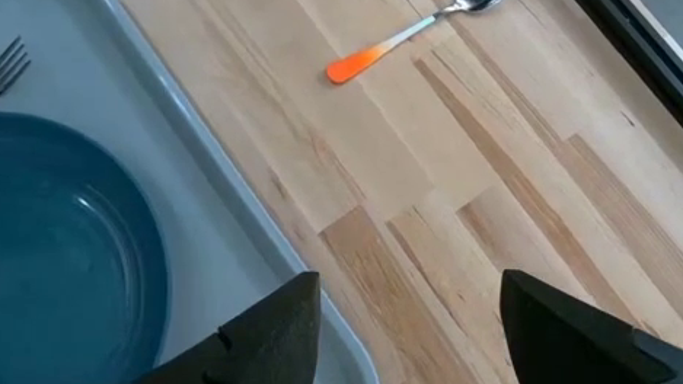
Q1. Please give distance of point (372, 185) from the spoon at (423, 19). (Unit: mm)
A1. 140mm.

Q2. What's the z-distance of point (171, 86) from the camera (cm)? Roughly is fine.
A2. 36cm.

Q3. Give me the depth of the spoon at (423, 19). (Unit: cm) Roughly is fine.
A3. 38cm.

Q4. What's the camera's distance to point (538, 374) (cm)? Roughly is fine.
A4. 8cm.

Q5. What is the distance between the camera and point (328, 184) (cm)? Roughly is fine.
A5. 35cm.

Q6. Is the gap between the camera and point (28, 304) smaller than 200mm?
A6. No.

